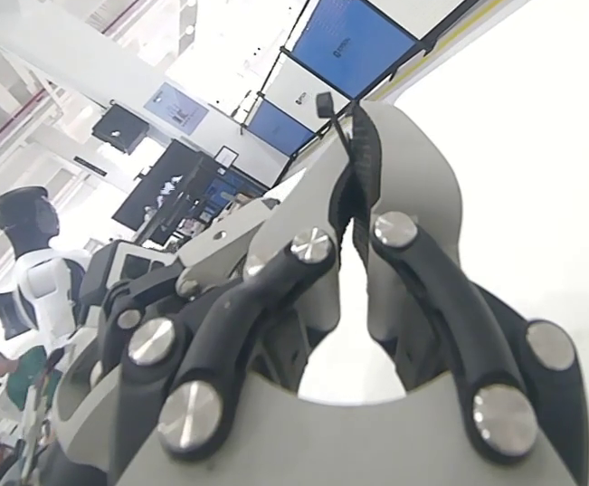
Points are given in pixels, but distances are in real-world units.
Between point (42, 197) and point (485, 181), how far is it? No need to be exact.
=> ~1.8 m
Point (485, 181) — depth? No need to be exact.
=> ~0.3 m
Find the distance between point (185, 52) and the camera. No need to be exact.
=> ~6.7 m
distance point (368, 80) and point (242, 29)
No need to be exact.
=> ~3.8 m
